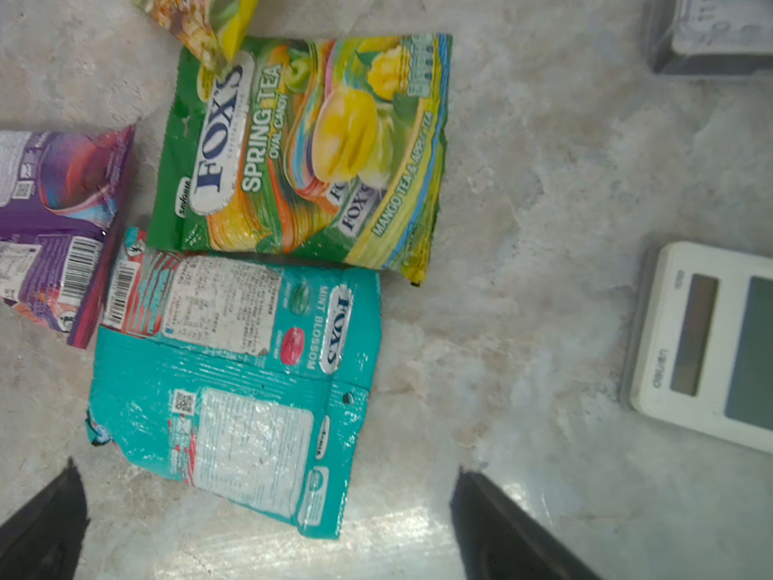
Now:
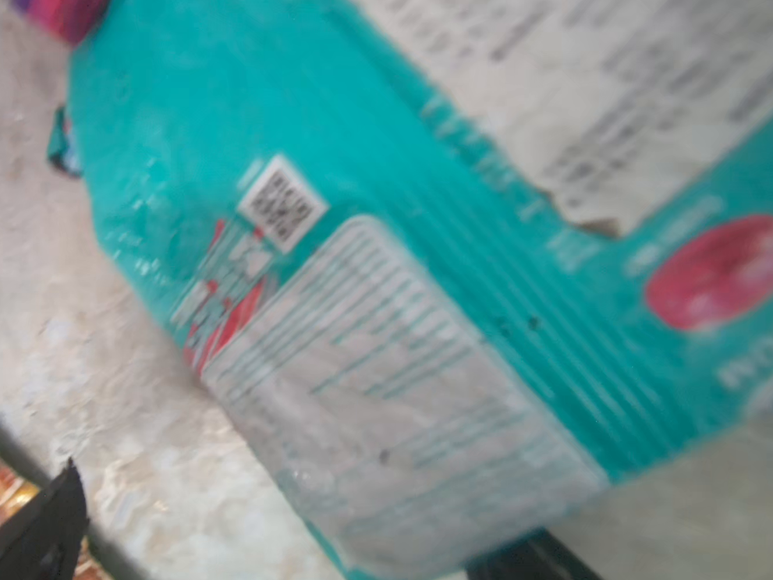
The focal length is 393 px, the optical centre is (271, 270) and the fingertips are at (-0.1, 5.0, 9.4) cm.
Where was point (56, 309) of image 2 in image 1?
[31, 452]
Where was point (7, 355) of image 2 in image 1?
out of view
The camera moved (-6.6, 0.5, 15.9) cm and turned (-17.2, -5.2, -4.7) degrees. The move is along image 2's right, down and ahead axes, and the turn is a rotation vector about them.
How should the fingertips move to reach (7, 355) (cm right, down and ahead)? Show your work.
In image 1: out of view, so can't triangulate
Depth by eye ≈ 14.3 cm
Right of the camera ≈ -9.6 cm
Down from the camera ≈ 2.9 cm
Offset = (right, down, depth) − fingertips = (-9.6, 2.9, 14.3) − (-0.1, 5.0, 9.4) = (-9.5, -2.1, 4.9) cm
Would the fingertips close on that exact spot? no
